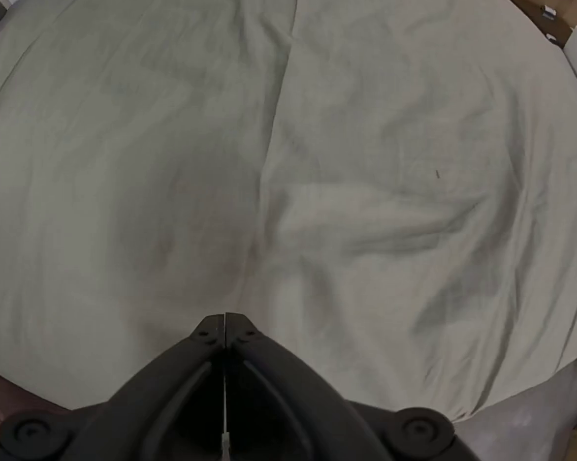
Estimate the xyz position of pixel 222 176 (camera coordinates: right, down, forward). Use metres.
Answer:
(-0.048, -0.039, 0.197)

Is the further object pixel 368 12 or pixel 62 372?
pixel 368 12

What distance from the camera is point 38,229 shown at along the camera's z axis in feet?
0.607

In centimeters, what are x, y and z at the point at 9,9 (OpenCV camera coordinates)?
(-102.6, -86.5, 43.6)

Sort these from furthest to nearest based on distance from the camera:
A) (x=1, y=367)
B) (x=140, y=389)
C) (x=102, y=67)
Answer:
1. (x=102, y=67)
2. (x=1, y=367)
3. (x=140, y=389)

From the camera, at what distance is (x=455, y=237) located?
18.5cm

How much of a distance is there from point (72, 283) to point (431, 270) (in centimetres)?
26.9

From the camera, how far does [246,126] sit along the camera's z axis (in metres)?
0.207

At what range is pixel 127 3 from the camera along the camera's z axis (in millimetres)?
280

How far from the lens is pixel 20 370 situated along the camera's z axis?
15.1cm

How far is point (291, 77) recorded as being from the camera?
0.220 meters

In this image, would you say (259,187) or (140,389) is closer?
(140,389)

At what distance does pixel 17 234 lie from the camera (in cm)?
18.3

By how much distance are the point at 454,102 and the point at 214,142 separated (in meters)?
0.221

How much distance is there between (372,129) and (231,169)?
0.375 feet

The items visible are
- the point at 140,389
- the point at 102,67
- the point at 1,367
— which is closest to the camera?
the point at 140,389

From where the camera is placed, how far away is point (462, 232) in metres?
0.186

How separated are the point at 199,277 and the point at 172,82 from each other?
183mm

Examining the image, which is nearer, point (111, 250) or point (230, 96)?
point (111, 250)

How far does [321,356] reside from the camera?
0.165 m

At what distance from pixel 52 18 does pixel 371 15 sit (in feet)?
1.940

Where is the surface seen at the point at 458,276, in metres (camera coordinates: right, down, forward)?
(0.121, 0.034, 0.177)

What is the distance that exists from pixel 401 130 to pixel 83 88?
12.91 inches
